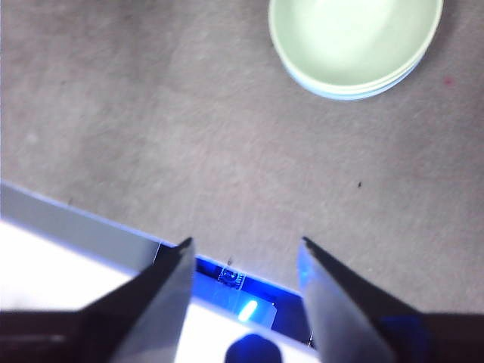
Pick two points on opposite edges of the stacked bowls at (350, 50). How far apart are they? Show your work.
Physical size ≈ 12.2 cm
Edge pixels: (275, 50), (426, 50)
Apparent size = 426 - 275 = 151 px
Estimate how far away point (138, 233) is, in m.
0.403
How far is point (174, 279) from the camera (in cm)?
9.9
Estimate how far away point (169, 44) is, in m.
0.414
